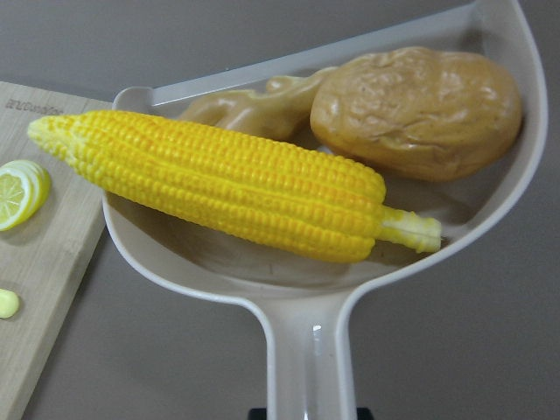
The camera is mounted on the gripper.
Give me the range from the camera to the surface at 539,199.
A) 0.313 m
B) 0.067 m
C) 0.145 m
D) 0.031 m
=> A)
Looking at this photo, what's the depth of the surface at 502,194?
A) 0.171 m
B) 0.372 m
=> A)
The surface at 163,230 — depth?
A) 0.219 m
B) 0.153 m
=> A)
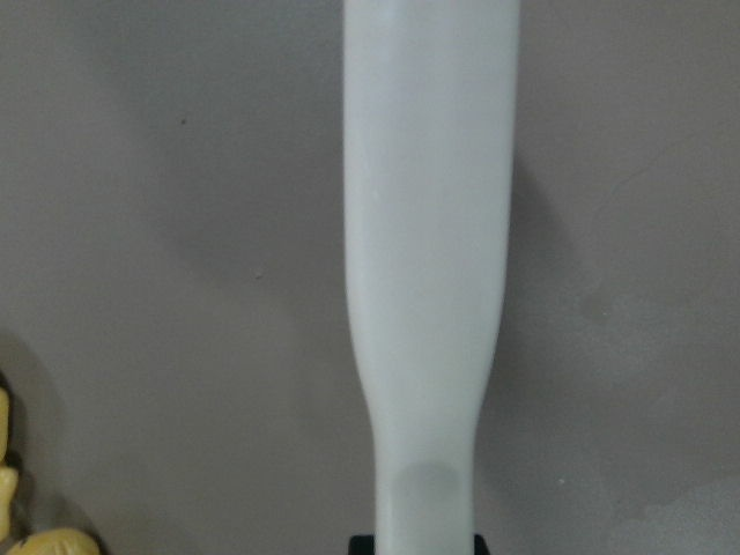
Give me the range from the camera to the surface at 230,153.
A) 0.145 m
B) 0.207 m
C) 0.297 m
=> C)
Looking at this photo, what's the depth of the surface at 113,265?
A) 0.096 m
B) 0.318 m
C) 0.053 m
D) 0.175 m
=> B)
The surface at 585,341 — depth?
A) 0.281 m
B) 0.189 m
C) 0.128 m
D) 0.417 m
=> A)
